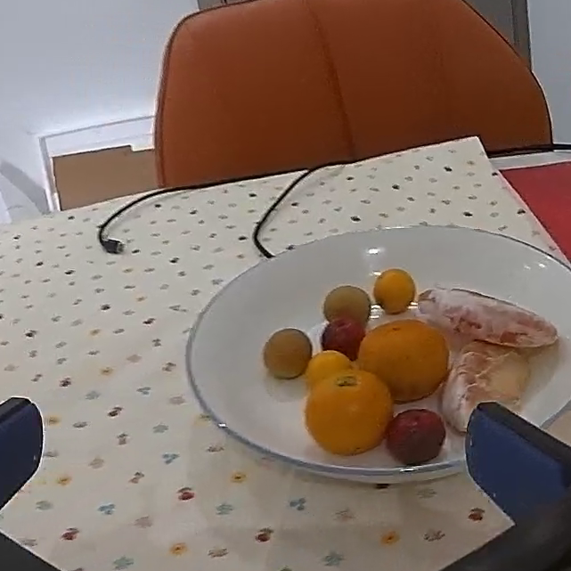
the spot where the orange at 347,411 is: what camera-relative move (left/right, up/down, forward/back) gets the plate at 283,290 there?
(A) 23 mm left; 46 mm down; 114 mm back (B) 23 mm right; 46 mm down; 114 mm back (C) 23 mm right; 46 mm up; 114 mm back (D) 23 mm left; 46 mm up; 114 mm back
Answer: B
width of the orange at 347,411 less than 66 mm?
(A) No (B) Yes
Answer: B
